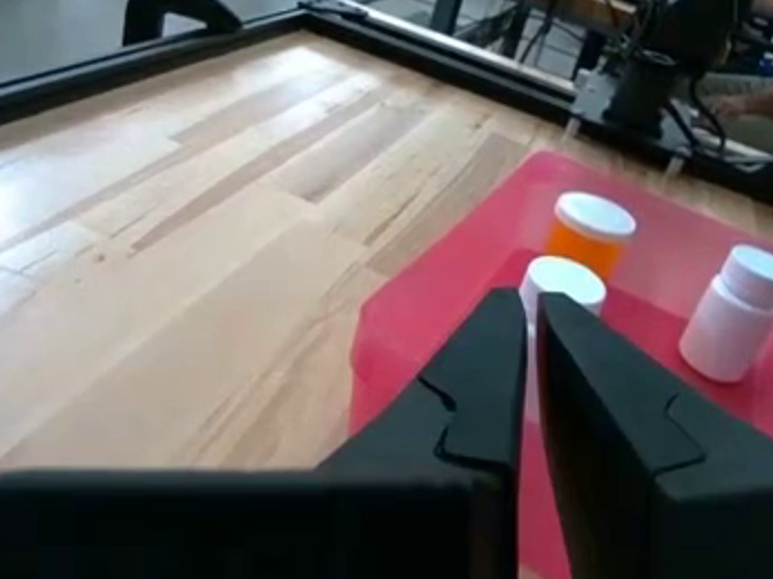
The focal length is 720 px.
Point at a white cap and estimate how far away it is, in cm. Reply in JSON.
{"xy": [586, 212], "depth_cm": 39.4}
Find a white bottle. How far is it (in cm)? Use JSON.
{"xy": [736, 319], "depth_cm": 38.8}
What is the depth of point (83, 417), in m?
0.272
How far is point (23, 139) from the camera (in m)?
0.425
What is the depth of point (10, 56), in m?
2.346
